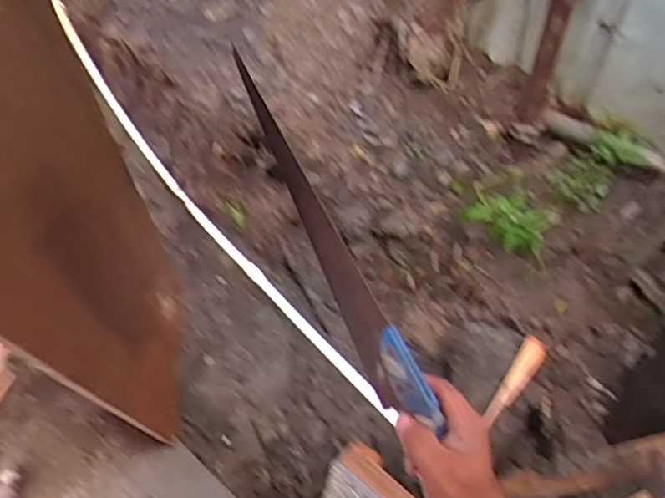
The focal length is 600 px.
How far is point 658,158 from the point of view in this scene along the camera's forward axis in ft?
4.096

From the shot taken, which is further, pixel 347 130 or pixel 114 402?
pixel 347 130

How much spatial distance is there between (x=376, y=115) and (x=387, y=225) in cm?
25.9

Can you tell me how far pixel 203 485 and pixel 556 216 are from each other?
0.896 metres

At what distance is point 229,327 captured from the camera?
62.48 inches

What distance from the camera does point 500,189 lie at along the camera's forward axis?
1.361m

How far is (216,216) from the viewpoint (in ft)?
5.052

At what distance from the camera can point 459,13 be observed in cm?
133.9

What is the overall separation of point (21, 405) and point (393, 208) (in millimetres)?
860

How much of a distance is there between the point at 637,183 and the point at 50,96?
1.164 metres

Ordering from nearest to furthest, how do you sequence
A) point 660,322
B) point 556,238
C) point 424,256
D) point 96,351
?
point 96,351 < point 660,322 < point 556,238 < point 424,256

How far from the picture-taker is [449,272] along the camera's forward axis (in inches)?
56.32

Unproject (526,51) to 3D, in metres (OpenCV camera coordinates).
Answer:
(0.422, -0.430, 1.305)

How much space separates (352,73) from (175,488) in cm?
96.1

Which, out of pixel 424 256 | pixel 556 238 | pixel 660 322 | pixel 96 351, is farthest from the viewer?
pixel 424 256

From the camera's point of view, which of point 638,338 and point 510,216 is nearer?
point 638,338

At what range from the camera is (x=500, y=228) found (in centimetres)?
130.4

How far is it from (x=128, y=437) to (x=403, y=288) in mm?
746

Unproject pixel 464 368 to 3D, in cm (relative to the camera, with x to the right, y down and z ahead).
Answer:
(27.6, 25.0, 125.1)

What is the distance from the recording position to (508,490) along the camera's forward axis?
3.700 ft

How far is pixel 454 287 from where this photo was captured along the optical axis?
1.431 metres

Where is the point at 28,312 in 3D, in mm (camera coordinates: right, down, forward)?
(-286, 59, 565)

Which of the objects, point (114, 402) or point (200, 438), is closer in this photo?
point (114, 402)
